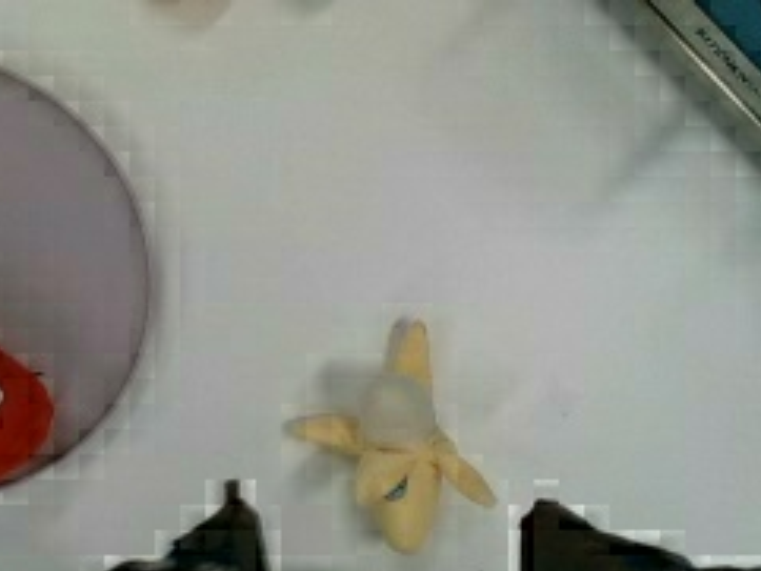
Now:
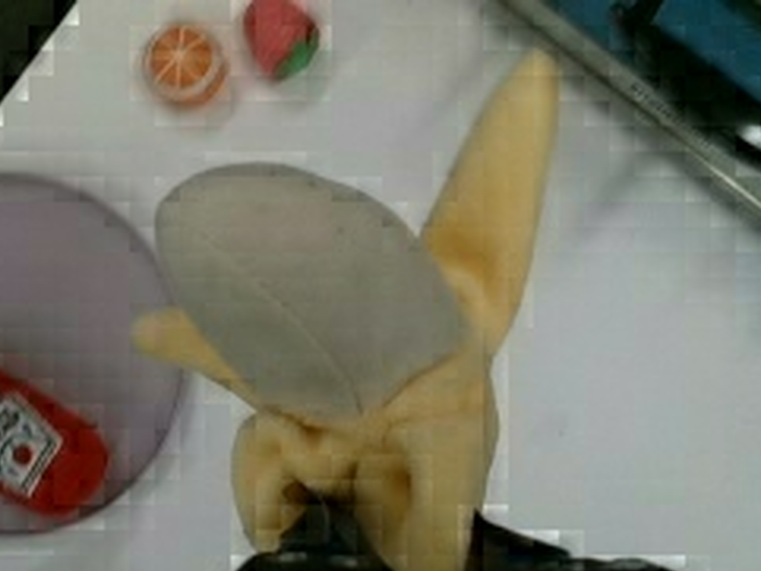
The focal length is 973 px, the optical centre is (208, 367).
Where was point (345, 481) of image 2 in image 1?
moved
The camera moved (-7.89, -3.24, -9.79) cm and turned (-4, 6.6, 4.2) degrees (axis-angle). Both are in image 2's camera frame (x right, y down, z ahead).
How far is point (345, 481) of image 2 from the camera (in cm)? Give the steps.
Match in image 1: it moved, so can't triangulate
Depth ~ 15.9 cm
